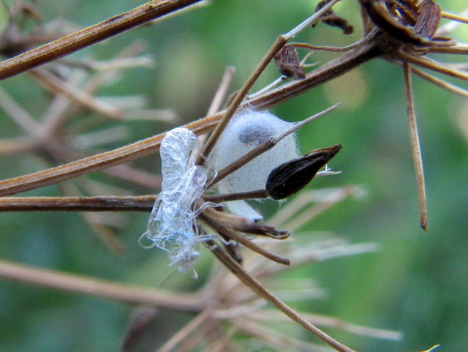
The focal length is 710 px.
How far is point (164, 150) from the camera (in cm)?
4.7
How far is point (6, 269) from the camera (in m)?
0.073
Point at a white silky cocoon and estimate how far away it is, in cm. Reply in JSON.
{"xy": [243, 143], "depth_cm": 5.4}
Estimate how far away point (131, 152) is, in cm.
4.8
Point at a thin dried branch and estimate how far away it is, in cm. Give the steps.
Pixel: (416, 147)
Endpoints: (406, 62), (425, 230)
Size in pixels = sqrt((425 - 406)^2 + (230 - 62)^2) = 169 px
Actual size ≈ 1.1 cm
Depth = focal length * actual size / size in pixels = 710 * 1.1 / 169 = 4.6 cm
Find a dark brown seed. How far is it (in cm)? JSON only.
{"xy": [298, 172], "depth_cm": 4.4}
